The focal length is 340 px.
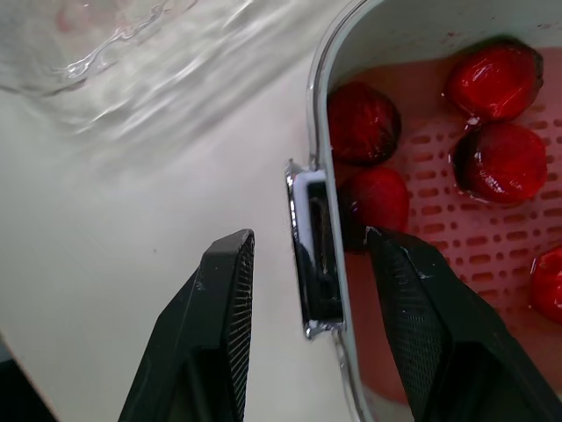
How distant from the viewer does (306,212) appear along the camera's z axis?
0.09 m

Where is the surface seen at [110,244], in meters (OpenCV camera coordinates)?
(-0.078, 0.015, 0.155)

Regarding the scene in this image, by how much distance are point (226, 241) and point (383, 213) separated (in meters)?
0.06

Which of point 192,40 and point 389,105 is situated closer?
point 389,105

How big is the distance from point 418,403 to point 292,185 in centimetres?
5.4

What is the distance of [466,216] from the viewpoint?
14.5cm

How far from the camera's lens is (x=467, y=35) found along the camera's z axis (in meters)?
0.13

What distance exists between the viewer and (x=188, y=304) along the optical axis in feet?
0.21

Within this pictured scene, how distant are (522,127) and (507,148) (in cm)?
1.2

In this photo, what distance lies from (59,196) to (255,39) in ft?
0.38

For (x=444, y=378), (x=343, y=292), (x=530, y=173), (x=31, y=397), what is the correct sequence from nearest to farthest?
(x=444, y=378) → (x=343, y=292) → (x=530, y=173) → (x=31, y=397)

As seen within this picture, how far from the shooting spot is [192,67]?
0.16m

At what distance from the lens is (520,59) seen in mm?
129

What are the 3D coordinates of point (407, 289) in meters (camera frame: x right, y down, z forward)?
(0.027, 0.017, 0.073)

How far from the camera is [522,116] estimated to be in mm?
145

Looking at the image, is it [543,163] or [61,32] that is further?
[61,32]

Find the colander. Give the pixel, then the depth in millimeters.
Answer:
(527, 228), 144 millimeters

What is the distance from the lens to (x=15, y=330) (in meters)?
0.15
